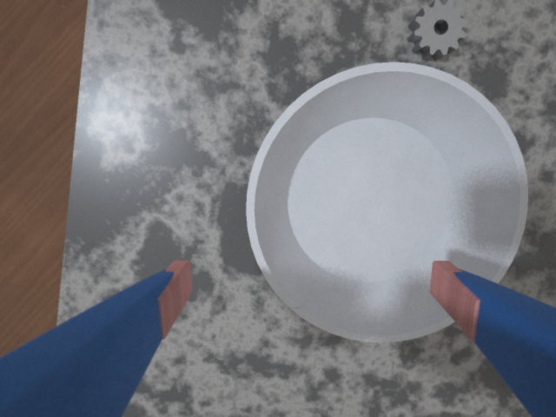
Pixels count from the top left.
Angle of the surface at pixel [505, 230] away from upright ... 24°
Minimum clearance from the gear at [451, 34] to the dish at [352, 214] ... 3 cm
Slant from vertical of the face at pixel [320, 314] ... 24°
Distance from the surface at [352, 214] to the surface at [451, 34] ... 11 cm
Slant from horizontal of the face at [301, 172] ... 0°
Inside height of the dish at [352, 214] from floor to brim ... 3 cm
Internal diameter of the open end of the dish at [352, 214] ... 14 cm
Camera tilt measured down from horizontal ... 82°
